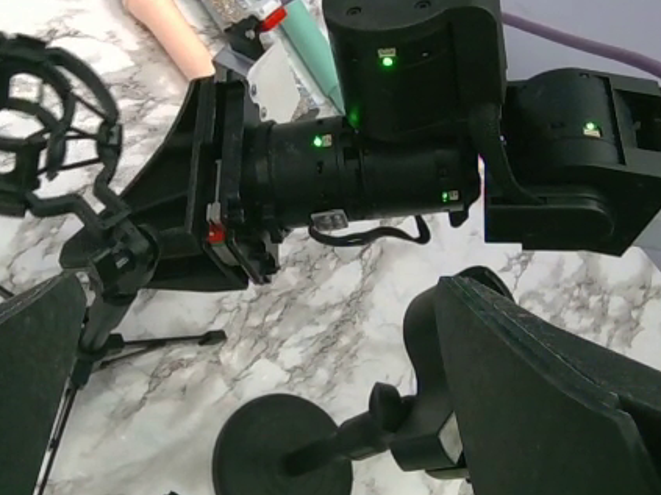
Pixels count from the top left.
Prompt: What's the depth of point x=147, y=284 in this frame?
a) 324 millimetres
b) 167 millimetres
Response: a

Prompt: depth of point x=558, y=299
a) 1267 millimetres
b) 708 millimetres
Response: b

Prompt: Is point x=510, y=85 less than 200 millimetres away from where the picture was taken?
a) Yes
b) No
Response: b

Prompt: Compute the norm of the vector from point x=330, y=225 to point x=558, y=299.
a) 1561 millimetres
b) 480 millimetres
c) 865 millimetres
Response: b

